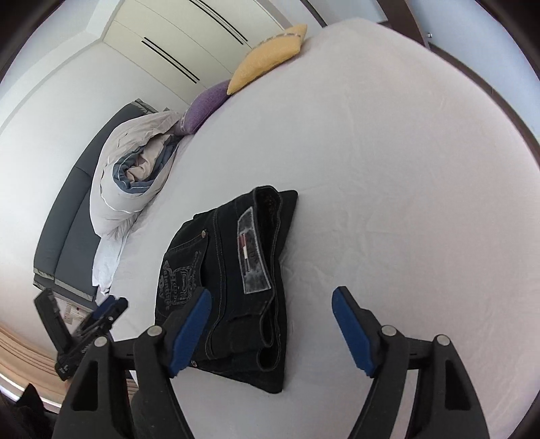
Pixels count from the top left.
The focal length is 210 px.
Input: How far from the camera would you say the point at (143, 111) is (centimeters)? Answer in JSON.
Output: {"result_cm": 143.0}
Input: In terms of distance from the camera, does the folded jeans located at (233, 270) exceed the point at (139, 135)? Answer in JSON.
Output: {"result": false}
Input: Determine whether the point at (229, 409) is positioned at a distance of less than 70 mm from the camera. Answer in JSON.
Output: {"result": false}
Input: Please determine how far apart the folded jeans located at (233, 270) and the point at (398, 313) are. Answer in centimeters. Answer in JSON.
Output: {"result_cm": 15.7}
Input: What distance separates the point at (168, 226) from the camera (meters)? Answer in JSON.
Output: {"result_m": 0.482}
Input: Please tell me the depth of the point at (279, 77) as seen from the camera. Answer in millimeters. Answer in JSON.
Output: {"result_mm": 505}
